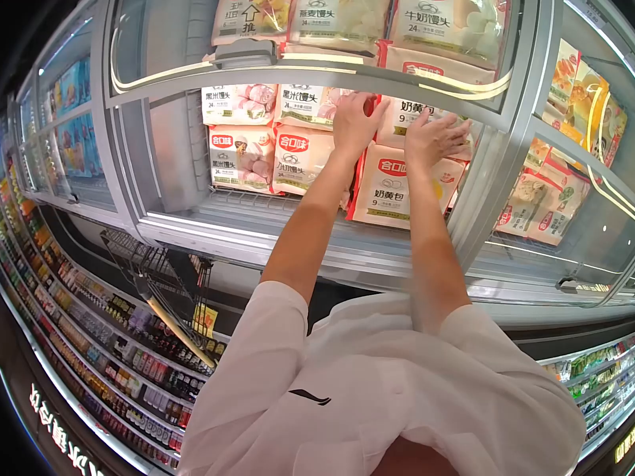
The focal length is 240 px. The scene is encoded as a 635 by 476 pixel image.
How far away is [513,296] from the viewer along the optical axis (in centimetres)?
40.9

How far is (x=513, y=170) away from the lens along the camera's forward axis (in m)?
0.251

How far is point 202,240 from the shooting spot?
0.463 metres

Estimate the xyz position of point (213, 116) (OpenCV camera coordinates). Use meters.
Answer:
(-0.290, -0.322, 0.555)

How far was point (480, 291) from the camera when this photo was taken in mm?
412

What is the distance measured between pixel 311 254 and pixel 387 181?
0.288 metres

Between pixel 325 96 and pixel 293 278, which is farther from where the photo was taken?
pixel 325 96

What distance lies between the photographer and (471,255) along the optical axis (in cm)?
35.9

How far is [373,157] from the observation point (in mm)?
472

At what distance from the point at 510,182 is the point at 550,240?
0.670 m

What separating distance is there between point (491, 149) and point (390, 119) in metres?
0.222

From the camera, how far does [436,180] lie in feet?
1.595

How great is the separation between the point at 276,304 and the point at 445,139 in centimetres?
38.2

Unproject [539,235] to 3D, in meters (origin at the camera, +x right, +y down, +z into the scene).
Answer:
(0.789, -0.006, 0.599)

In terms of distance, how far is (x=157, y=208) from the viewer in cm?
50.8

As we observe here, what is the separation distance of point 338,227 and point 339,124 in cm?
31.7

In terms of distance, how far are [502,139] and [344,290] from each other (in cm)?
58.5

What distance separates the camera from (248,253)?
471 mm

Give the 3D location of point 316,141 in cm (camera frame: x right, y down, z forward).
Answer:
(-0.7, -22.4, 53.7)
